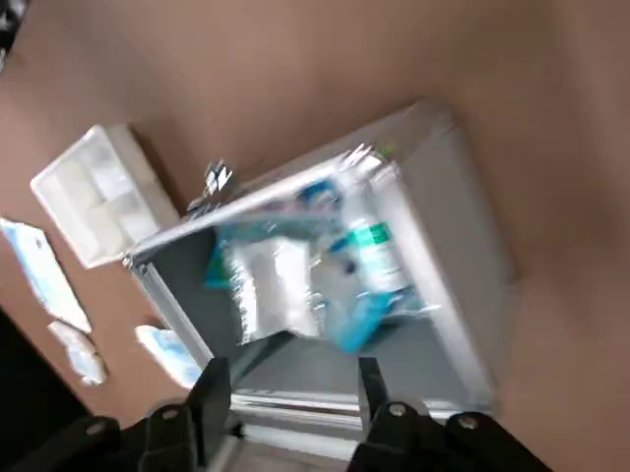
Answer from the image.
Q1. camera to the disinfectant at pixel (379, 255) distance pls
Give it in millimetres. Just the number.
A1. 263

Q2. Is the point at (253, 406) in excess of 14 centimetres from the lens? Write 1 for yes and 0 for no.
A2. 1

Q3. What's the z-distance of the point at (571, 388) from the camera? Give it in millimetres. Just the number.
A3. 304

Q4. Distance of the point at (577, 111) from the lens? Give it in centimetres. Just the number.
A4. 21.6

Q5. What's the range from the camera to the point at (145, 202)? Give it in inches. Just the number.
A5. 16.4

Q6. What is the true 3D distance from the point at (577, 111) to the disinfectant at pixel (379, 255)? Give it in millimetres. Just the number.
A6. 143

